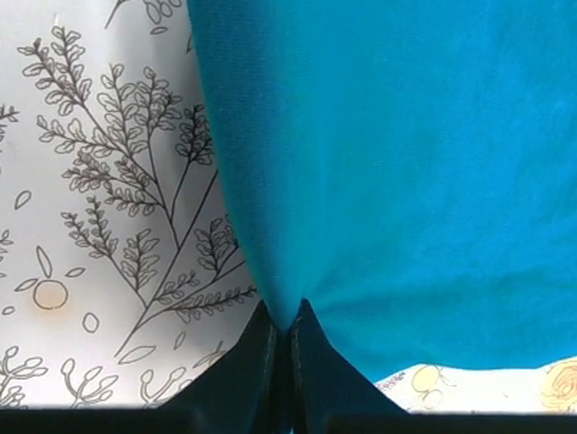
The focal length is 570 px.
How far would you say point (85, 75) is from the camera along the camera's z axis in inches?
5.37

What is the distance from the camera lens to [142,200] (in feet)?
0.495

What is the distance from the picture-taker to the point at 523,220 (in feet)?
0.578

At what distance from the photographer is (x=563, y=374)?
0.220m

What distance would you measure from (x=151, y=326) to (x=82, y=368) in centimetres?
2.4

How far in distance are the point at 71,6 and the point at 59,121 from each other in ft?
0.088

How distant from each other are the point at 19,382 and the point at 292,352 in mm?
97

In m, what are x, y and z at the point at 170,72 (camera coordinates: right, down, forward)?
(-0.029, -0.036, 0.141)

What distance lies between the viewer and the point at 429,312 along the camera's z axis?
17.8cm

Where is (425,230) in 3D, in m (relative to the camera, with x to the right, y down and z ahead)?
(0.040, 0.004, 0.166)

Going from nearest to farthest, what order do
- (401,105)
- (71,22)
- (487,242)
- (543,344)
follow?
(71,22) < (401,105) < (487,242) < (543,344)

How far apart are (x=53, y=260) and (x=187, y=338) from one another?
0.045 metres

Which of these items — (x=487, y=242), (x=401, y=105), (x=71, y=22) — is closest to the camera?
(x=71, y=22)

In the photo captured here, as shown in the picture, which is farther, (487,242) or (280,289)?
(487,242)

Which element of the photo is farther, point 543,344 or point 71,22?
point 543,344

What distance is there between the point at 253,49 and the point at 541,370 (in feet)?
0.545

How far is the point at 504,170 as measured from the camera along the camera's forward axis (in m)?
0.169

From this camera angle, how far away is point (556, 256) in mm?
186

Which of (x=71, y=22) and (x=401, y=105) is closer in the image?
(x=71, y=22)

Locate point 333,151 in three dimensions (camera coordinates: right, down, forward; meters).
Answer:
(0.012, -0.017, 0.152)

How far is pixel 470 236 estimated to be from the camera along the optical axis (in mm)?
172

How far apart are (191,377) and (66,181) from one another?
2.81 inches

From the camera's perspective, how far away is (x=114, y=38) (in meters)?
0.135
